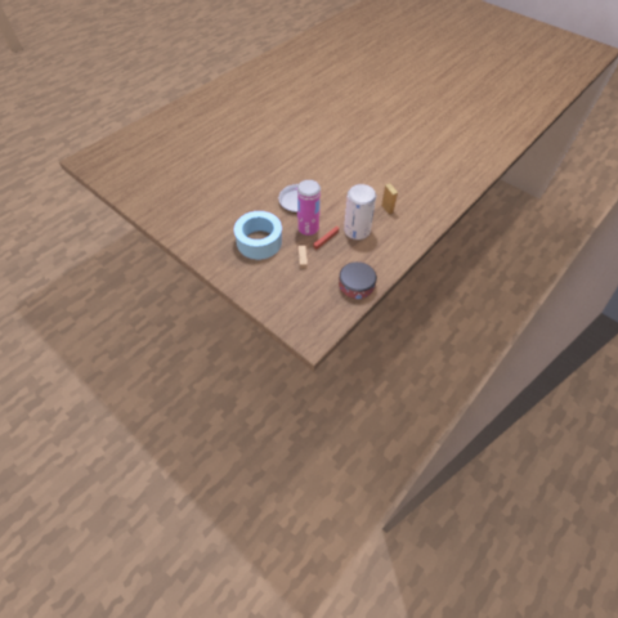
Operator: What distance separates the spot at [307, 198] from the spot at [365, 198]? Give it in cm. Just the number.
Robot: 13.0
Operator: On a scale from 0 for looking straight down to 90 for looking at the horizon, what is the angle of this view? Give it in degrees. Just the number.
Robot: 34
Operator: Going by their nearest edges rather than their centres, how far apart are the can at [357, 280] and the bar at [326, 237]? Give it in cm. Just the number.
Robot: 9.5
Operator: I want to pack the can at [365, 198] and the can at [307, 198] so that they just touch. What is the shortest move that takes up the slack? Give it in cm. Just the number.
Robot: 6.2
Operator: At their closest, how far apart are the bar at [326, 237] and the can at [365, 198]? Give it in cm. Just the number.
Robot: 1.2
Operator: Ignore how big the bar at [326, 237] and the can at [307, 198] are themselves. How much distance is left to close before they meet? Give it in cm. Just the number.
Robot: 2.7
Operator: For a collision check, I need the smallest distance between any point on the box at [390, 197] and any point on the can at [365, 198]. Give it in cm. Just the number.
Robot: 6.8
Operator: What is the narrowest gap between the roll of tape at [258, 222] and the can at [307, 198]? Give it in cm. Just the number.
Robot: 4.7
